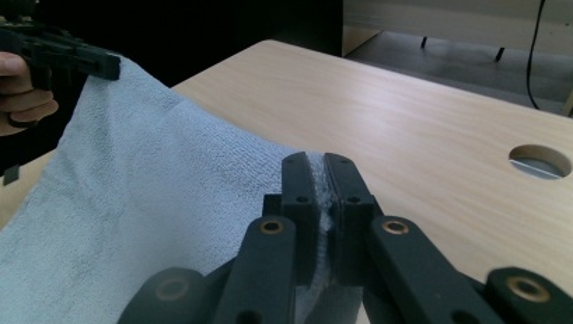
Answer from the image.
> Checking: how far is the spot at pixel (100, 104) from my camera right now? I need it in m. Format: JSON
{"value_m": 0.304}
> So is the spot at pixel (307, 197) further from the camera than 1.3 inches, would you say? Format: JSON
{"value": true}
